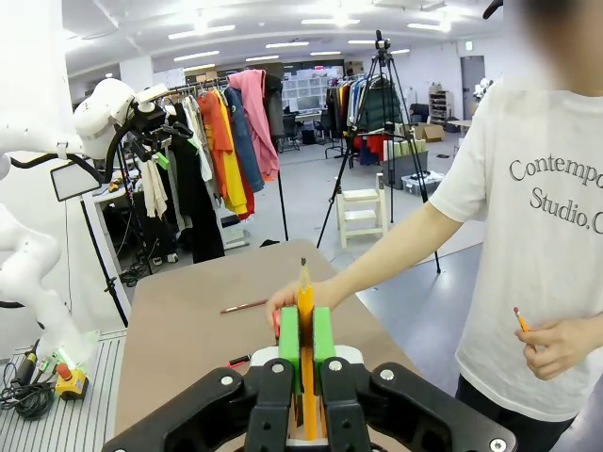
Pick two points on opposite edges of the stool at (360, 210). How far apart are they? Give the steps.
Real size ≈ 44.7 cm
Edge pixels: (337, 213), (386, 208)
Size in pixels = √((386 − 337)² + (213 − 208)²) = 49 px
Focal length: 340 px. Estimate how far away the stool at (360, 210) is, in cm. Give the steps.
Depth = focal length × real size ÷ size in pixels = 340 × 44.7 ÷ 49 = 310.2 cm
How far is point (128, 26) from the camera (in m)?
3.315
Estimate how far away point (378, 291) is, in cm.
238.6
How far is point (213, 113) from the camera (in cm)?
187.0
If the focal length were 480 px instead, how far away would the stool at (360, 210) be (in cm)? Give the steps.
Depth = focal length × real size ÷ size in pixels = 480 × 44.7 ÷ 49 = 437.9 cm
